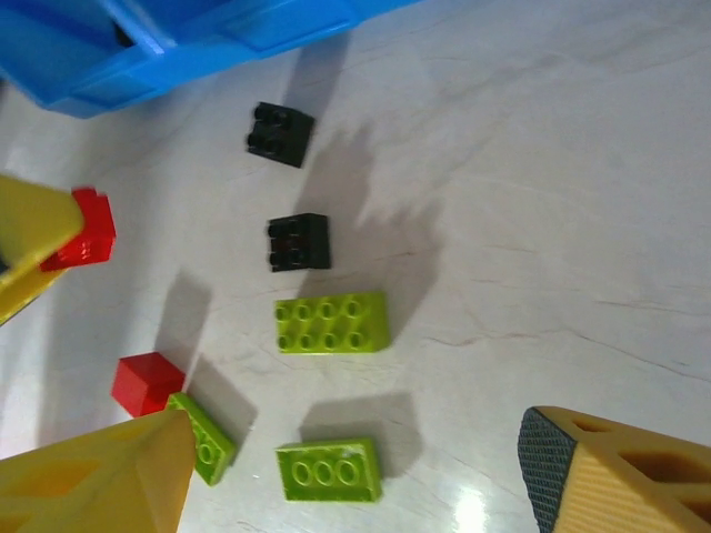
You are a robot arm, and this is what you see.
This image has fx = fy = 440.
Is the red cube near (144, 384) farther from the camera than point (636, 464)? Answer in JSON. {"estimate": true}
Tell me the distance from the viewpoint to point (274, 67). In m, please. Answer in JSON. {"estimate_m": 0.280}
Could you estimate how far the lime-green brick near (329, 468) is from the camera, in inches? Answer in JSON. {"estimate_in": 9.6}
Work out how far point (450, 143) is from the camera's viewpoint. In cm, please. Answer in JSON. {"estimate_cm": 22.0}
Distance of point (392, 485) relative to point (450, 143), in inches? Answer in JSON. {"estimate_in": 7.3}
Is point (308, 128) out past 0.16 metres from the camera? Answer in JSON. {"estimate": true}
